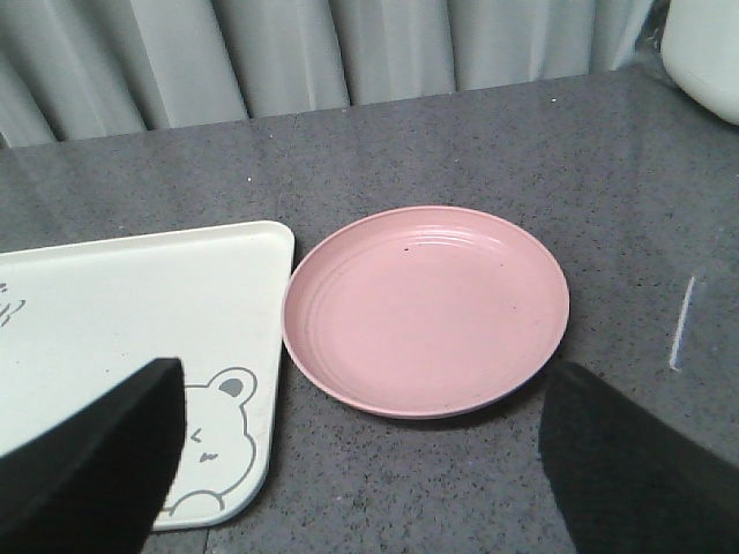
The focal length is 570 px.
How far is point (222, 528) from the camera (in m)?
0.326
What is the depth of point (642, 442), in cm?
8.6
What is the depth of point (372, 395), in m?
0.365
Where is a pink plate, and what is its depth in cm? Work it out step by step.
Position in the image: (424, 311)
Edge pixels: (283, 312), (567, 312)
Size in the image = 567 − 283 = 284 px
Real size ≈ 19.4 cm
Depth = focal length × real size / size in the image = 570 × 19.4 / 284 = 38.9 cm
